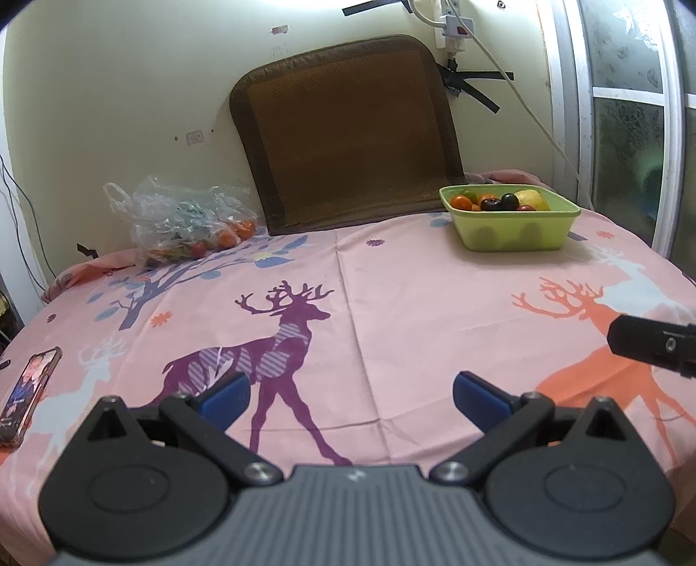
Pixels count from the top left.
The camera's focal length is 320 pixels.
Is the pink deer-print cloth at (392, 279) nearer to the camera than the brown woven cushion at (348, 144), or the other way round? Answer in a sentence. The pink deer-print cloth sits closer.
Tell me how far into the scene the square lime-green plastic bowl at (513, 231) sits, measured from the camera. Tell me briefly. Maybe 33.6 cm.
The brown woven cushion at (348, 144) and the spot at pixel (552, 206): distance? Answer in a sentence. That's roughly 36.0 cm.
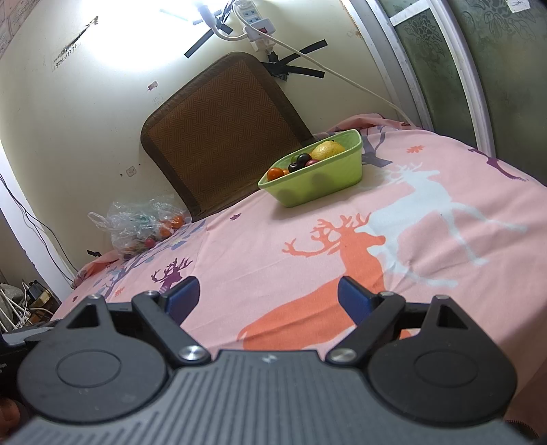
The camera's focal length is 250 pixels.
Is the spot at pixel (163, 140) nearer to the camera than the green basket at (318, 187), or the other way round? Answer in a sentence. The green basket at (318, 187) sits closer.
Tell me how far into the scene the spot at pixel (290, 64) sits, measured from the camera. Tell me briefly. Maybe 55.2 cm.
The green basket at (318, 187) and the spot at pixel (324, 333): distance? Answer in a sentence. That's roughly 22.8 cm.
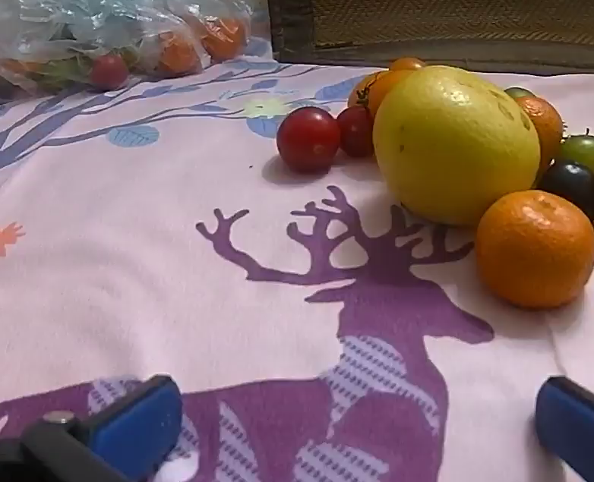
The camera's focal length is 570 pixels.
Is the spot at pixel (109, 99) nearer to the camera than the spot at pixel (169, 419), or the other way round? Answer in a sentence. The spot at pixel (169, 419) sits closer.
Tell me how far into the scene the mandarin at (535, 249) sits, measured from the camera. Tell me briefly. Maybe 16.1 cm.
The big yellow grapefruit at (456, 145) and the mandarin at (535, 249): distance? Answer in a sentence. That's roughly 4.5 cm.
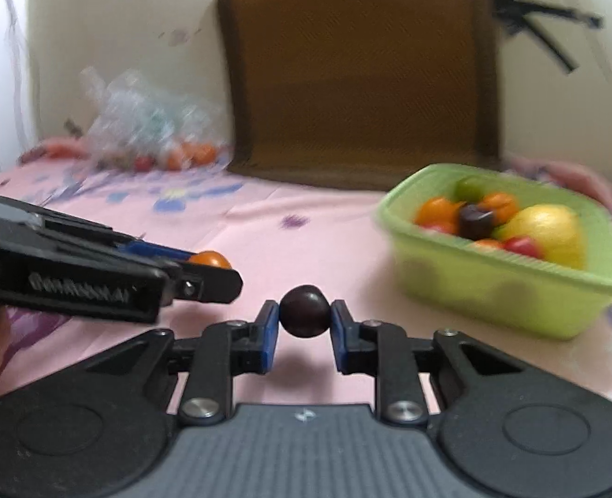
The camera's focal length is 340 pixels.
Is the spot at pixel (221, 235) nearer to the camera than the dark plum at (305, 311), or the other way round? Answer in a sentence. The dark plum at (305, 311) sits closer.
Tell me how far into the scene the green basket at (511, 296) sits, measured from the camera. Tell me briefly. Maybe 16.5 cm.
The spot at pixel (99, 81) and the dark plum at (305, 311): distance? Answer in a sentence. That's roughly 61.5 cm.
